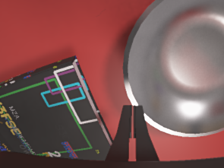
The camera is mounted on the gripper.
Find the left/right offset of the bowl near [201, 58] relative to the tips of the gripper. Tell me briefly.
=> Probably 5.0 centimetres to the right.
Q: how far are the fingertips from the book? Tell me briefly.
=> That's about 10.1 centimetres.
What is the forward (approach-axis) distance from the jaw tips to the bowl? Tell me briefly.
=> 3.6 centimetres or so.
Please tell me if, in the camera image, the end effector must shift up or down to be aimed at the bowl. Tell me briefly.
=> Needs to go up.
